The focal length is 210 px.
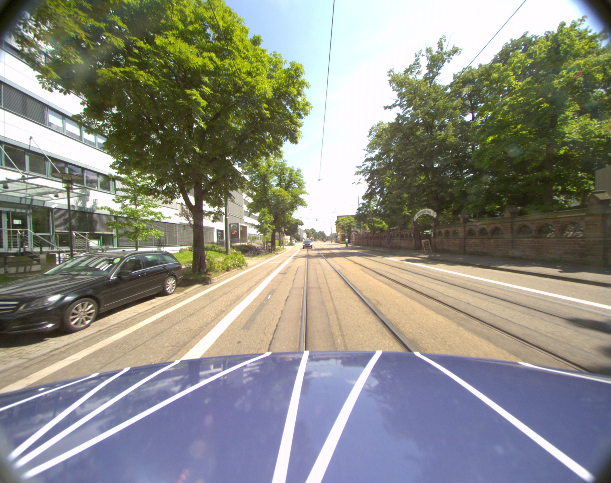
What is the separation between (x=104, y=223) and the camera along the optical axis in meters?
17.0

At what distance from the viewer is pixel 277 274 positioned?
34.4ft

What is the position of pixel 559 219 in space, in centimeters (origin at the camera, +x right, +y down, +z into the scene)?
(1082, -105, 920)

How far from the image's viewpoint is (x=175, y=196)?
9013 millimetres

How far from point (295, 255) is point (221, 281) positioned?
1399 cm

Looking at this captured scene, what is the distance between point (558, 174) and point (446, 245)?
7.89 meters

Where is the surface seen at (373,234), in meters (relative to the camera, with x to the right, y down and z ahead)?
(11.15, -1.67, 36.04)

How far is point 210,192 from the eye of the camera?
32.1ft

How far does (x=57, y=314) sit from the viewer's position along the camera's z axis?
3765 mm

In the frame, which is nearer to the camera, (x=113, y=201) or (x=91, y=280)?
(x=91, y=280)

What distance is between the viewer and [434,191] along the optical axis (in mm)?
21160

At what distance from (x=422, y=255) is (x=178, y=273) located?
16980mm

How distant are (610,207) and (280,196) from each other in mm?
24714

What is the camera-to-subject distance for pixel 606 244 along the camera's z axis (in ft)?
25.5

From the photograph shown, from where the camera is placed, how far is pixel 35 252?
39.9 ft

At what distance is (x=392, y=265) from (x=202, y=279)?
32.3ft

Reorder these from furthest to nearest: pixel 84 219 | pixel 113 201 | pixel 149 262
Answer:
pixel 113 201 > pixel 84 219 > pixel 149 262

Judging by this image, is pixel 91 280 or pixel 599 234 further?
pixel 599 234

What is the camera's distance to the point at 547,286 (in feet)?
21.8

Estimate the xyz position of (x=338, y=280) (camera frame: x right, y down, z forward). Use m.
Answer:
(1.25, 1.43, 8.52)

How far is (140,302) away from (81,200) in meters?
14.7

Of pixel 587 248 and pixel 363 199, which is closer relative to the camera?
pixel 587 248

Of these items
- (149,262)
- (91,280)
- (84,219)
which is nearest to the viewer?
(91,280)
